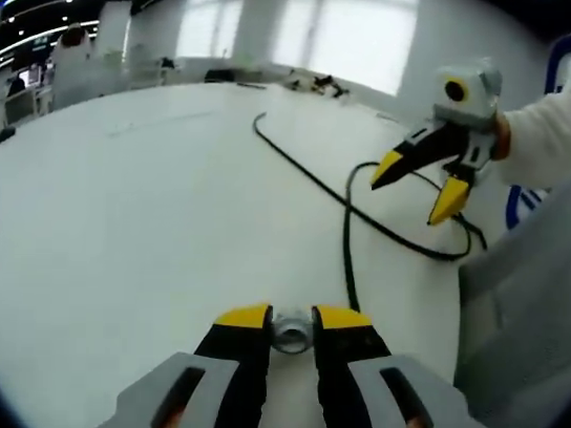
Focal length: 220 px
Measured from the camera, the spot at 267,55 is 219 centimetres away.
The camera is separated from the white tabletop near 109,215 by 17 centimetres.
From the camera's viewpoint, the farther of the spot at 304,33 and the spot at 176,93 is the spot at 304,33.
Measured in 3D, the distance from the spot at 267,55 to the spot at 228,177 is 270 centimetres.
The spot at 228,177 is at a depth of 26 centimetres.
